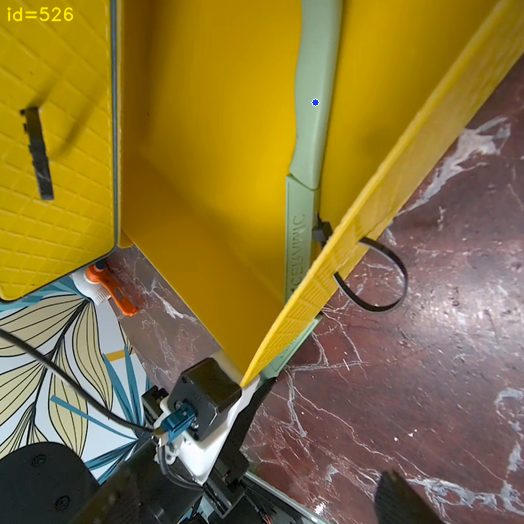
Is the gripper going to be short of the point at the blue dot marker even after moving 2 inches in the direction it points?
yes
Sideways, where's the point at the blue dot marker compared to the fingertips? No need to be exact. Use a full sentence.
The TCP must translate sideways to align with the point at the blue dot marker, by 1 inch right.
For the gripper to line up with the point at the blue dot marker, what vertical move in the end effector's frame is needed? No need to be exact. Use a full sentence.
According to the wrist camera, the point at the blue dot marker sits relative to the claw's center line at 4 inches up.
